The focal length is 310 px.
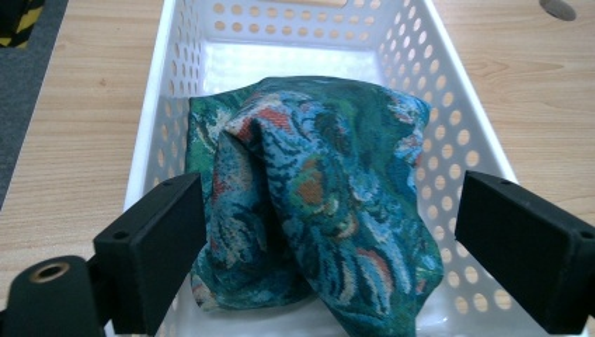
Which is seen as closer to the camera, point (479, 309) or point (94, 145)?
point (479, 309)

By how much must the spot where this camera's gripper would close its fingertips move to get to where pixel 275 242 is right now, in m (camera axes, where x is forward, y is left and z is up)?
(0.018, 0.019, -0.024)

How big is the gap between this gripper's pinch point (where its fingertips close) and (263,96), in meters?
0.04

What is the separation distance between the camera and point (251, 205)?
11.0cm

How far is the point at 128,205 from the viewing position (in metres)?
0.10

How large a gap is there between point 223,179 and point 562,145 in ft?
1.02

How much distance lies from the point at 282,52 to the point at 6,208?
0.22 metres

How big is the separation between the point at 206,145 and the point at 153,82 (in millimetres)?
46

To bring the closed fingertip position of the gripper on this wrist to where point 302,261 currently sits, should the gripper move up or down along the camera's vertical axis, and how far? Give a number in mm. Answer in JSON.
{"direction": "down", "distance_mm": 27}

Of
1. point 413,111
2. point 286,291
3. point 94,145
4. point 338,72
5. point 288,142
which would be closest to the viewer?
point 288,142

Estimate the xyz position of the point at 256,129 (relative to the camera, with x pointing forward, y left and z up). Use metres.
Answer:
(0.096, 0.013, 0.012)

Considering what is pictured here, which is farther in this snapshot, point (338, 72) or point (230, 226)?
point (338, 72)

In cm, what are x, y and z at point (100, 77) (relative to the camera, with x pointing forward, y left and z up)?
(22.8, 14.9, 6.8)

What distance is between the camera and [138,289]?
0.06m

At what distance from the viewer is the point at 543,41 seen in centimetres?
34.7

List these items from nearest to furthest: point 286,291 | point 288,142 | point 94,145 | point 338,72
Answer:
point 288,142 < point 286,291 < point 94,145 < point 338,72

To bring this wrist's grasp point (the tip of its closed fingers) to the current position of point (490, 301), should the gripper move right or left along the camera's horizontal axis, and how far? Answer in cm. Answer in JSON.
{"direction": "right", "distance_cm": 8.7}

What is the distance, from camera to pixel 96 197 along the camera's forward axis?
0.19 meters

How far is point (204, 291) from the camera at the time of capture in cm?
13.5

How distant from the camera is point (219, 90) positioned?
0.776ft

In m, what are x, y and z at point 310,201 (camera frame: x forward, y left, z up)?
(0.101, -0.004, -0.011)

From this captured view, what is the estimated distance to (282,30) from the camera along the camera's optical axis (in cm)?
25.9

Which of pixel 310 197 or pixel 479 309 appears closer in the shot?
pixel 310 197

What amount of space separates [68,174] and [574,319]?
241mm

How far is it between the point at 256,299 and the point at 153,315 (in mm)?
80

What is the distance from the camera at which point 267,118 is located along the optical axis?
0.315 feet

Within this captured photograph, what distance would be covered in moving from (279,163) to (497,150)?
0.12 meters
